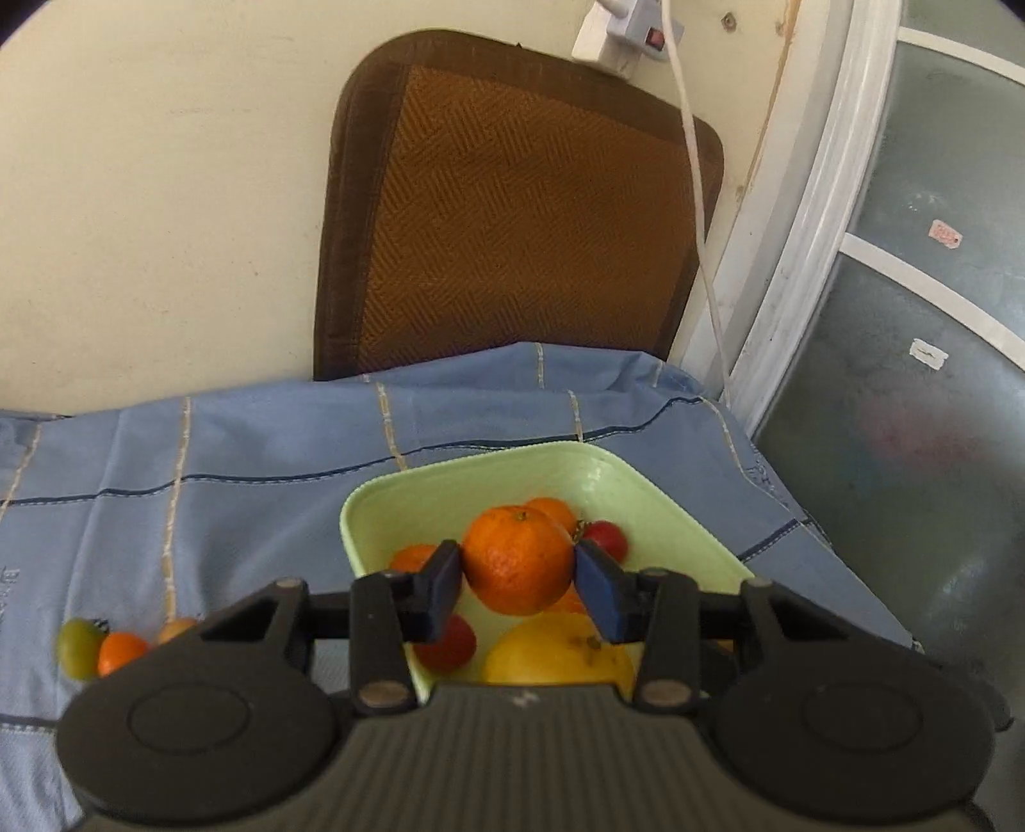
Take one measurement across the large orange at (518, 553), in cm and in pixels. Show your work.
Real size ~ 3.4 cm
Endpoints: (518, 506), (518, 615)
Size in pixels = 615 - 506 = 109 px
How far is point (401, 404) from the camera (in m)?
0.345
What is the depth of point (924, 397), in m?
0.336
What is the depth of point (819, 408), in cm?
45.1
